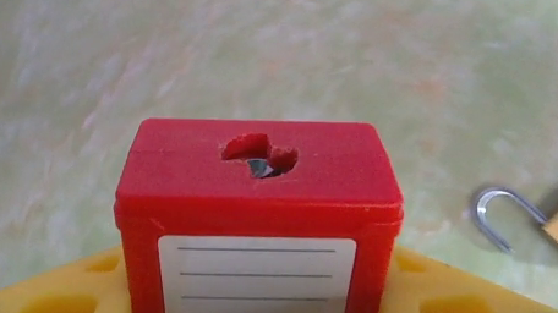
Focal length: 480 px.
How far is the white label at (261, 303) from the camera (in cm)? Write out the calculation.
Physical size ≈ 2.6 cm
Edges: (164, 303), (345, 303)
Size in the image = 345 - 164 = 181 px
Depth = focal length * physical size / size in the image = 480 * 2.6 / 181 = 6.9 cm
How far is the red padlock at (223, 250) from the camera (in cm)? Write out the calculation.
Physical size ≈ 3.7 cm
Edges: (124, 250), (390, 250)
Size in the image = 390 - 124 = 266 px
Depth = focal length * physical size / size in the image = 480 * 3.7 / 266 = 6.7 cm
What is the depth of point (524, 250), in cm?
34.7
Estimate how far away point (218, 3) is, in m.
0.450
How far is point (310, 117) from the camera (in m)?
0.401
